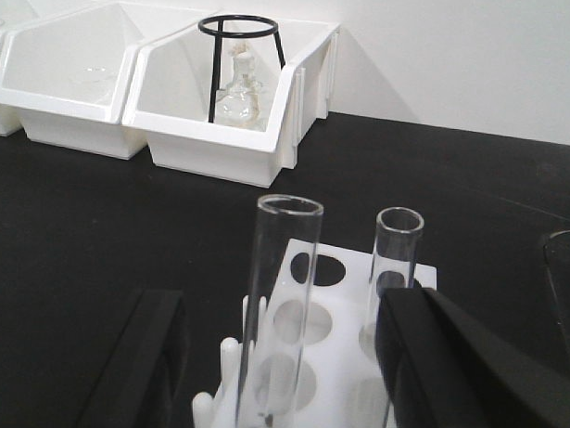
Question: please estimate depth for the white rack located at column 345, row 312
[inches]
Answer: About 7.6 inches.

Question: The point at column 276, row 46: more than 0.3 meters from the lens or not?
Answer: yep

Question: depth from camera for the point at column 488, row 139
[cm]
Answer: 55.0 centimeters, roughly.

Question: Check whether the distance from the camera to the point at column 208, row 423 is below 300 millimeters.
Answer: yep

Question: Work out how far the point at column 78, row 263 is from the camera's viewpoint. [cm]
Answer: 35.4 centimeters, roughly.

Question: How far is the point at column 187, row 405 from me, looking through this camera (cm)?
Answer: Its depth is about 25.8 centimeters.

